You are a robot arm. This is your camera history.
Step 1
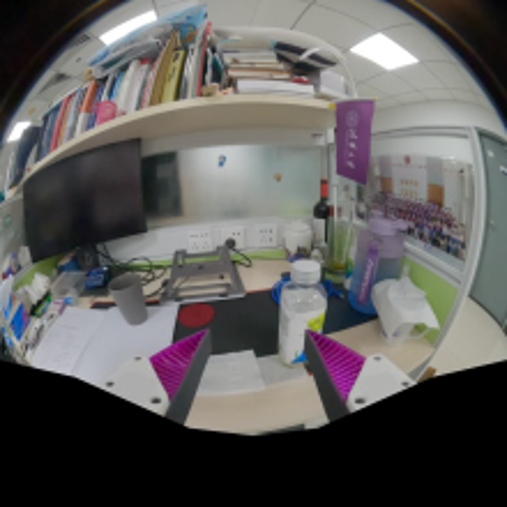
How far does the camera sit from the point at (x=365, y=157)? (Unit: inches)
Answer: 13.3
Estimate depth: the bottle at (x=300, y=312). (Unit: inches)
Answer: 9.3
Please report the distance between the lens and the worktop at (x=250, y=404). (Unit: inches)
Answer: 9.1
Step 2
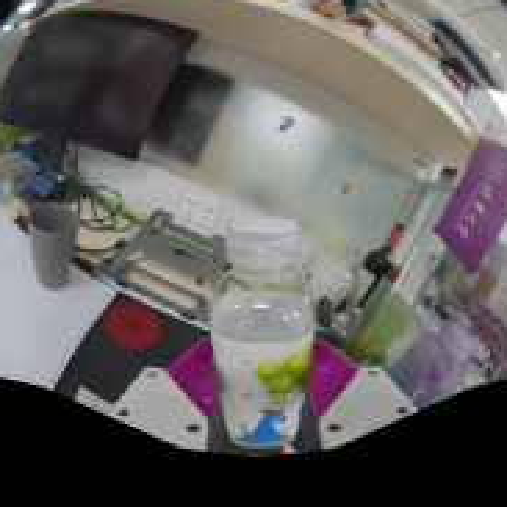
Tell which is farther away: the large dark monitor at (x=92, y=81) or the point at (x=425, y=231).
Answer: point at (x=425, y=231)
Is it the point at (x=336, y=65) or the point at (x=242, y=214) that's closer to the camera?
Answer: point at (x=336, y=65)
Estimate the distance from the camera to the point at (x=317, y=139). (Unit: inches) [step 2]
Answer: 19.3
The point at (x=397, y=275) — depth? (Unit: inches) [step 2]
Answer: 16.6
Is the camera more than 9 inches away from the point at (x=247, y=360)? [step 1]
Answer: yes
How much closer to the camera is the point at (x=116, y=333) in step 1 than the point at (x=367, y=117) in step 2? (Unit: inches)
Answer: 3.6
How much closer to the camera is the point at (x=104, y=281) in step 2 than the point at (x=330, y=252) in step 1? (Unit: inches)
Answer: 10.8
